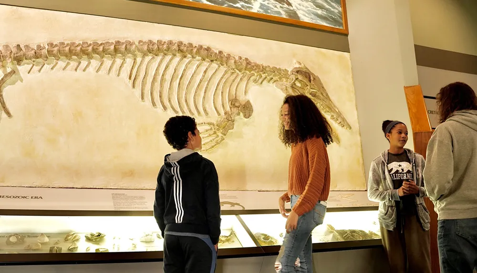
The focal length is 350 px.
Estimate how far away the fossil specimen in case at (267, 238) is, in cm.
336.9
